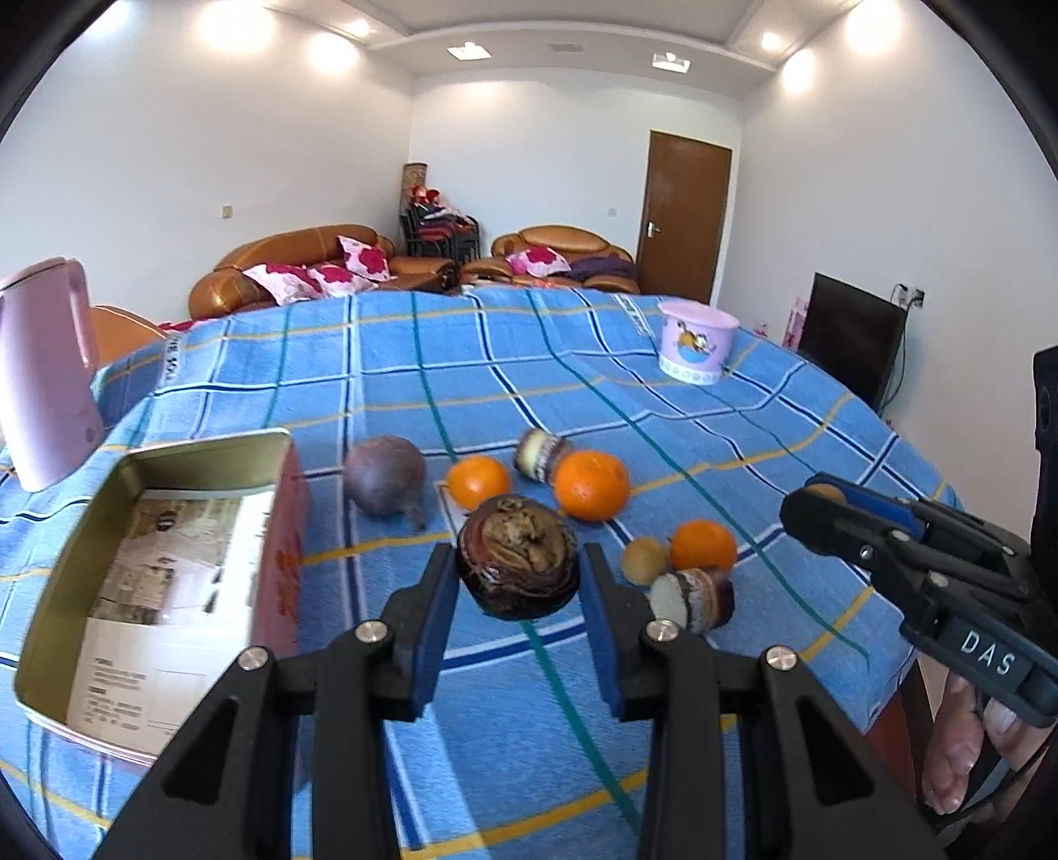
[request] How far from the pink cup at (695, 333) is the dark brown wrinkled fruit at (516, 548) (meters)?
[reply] About 0.407 meters apart.
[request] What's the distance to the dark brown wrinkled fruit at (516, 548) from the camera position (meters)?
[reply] It's 0.111 meters away.
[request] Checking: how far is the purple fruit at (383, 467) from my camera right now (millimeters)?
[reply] Estimated at 212 millimeters.
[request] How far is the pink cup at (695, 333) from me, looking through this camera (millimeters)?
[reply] 420 millimeters from the camera.
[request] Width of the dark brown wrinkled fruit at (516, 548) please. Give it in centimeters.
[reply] roughly 3.4 centimeters
